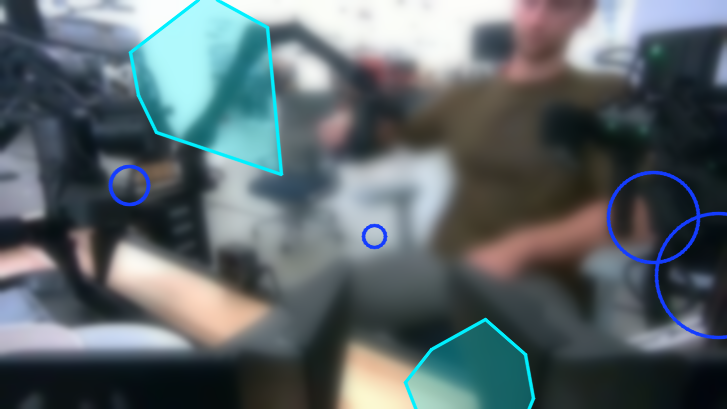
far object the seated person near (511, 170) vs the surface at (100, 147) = the seated person near (511, 170)
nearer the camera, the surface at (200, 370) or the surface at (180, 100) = the surface at (200, 370)
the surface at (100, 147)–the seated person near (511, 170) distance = 62 centimetres
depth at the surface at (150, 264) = 53 centimetres
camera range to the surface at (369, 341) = 37 centimetres
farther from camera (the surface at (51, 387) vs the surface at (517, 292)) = the surface at (517, 292)
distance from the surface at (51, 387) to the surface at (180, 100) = 405 centimetres
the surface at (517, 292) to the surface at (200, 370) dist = 7 centimetres
